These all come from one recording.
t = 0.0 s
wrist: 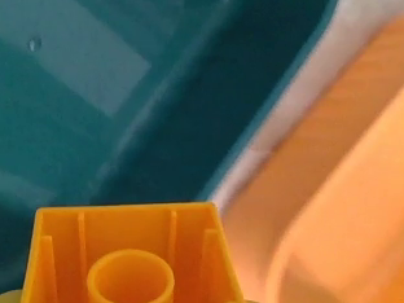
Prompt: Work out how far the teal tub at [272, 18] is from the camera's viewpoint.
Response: 24.7 cm

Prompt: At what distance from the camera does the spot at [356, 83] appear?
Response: 29.7 cm

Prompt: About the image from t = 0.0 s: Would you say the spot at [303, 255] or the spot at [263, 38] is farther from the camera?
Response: the spot at [303, 255]

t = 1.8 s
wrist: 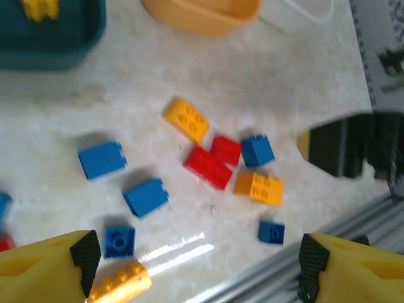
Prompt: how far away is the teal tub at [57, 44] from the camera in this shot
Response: 27.3 cm

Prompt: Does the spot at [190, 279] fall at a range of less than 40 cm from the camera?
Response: yes

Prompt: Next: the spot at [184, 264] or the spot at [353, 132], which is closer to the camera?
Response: the spot at [353, 132]

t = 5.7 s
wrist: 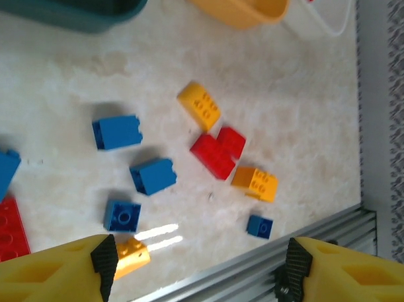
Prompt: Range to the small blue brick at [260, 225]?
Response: 40.3 cm

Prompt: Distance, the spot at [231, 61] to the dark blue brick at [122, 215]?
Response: 26.8 cm

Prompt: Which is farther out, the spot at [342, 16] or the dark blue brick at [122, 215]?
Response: the spot at [342, 16]

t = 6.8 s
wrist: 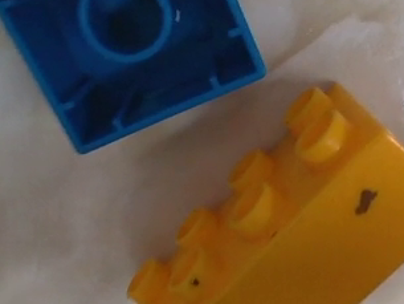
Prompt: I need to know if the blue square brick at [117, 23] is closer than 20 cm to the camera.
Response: yes

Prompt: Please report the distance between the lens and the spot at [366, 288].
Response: 8.0 cm

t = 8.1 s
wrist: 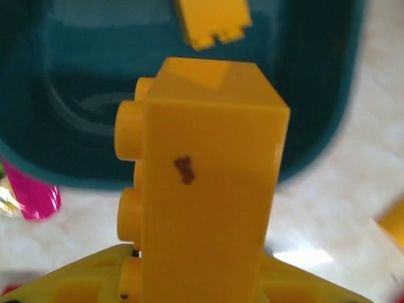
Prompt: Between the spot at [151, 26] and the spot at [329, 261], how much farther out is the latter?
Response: 5.2 cm

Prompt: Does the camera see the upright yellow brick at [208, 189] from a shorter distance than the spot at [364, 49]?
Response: yes

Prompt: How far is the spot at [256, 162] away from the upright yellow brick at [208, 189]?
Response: 0.7 cm

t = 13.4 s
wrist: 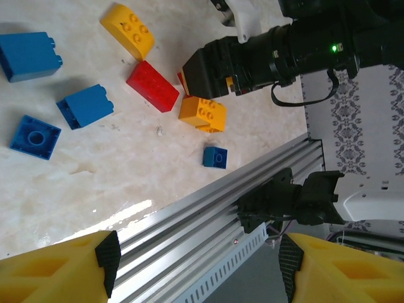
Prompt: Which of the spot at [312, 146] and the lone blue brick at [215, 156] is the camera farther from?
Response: the spot at [312, 146]

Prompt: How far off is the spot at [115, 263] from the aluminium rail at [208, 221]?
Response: 32.4 cm

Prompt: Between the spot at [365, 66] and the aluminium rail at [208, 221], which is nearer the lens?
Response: the spot at [365, 66]

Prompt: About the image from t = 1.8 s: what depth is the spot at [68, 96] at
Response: 27.6 cm

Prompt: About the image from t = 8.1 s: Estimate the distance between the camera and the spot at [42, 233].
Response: 21.6 cm

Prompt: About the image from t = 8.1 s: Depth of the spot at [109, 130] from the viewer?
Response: 20.1 cm

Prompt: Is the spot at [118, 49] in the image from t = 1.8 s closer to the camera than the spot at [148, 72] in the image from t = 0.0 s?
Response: no

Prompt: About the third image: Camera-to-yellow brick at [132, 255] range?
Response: 27.1 cm

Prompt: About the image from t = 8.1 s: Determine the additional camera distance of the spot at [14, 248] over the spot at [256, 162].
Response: 17.0 cm

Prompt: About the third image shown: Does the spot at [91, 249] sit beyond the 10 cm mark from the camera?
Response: no

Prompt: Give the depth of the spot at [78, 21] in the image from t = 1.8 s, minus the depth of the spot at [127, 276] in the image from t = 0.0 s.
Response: 20.4 cm

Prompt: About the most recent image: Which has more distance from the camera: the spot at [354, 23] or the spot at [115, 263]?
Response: the spot at [354, 23]

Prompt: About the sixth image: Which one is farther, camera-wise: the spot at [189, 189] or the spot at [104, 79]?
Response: the spot at [189, 189]

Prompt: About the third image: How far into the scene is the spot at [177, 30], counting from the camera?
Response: 33.8 cm

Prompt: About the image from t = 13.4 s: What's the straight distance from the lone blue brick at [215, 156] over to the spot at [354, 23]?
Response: 23.5 cm

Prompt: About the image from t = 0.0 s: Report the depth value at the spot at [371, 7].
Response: 33.2 cm

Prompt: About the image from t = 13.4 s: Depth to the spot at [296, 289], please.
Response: 8.0 cm

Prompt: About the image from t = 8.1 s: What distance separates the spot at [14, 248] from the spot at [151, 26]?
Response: 16.4 cm

